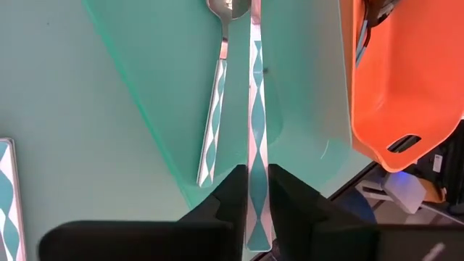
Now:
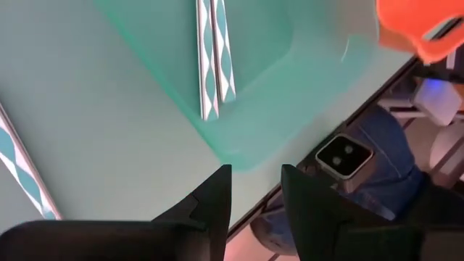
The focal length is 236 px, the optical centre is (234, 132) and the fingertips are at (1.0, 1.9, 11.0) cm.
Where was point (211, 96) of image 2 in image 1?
[209, 164]
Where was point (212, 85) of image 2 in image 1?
[212, 155]
